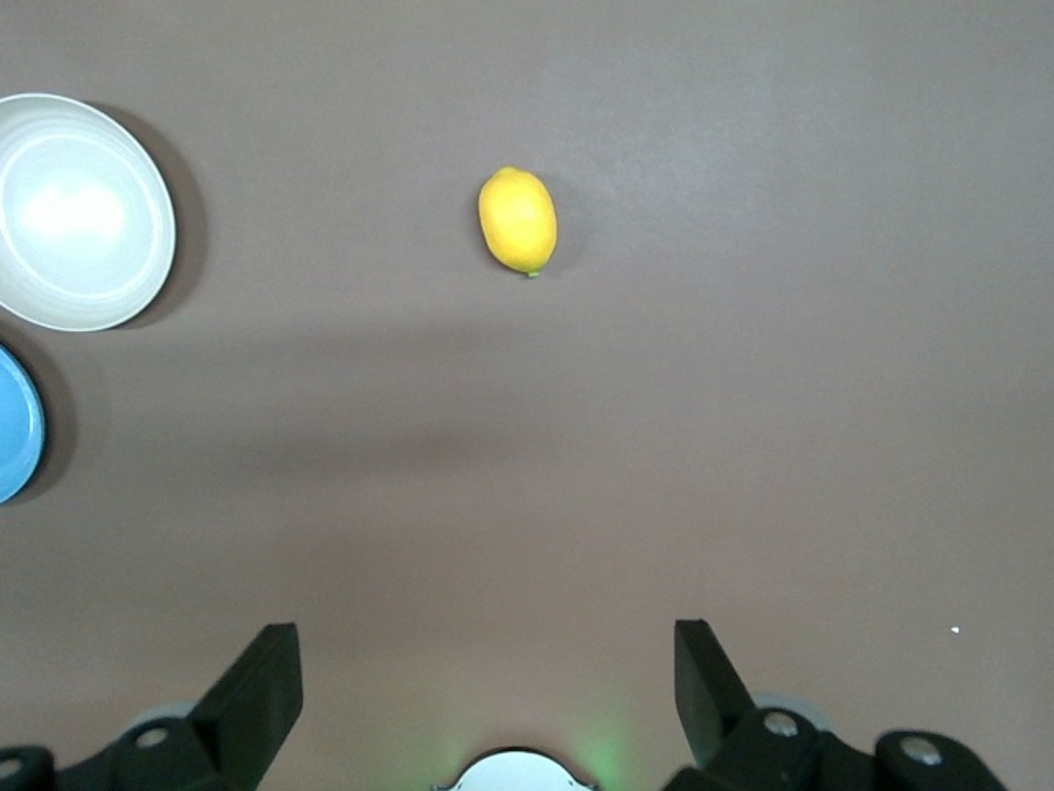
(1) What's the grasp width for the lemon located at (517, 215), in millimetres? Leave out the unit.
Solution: 62
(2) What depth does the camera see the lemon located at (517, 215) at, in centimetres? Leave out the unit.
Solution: 52
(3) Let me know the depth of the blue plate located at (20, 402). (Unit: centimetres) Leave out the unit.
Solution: 60
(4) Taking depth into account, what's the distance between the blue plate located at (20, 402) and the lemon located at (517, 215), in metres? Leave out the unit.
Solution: 0.51
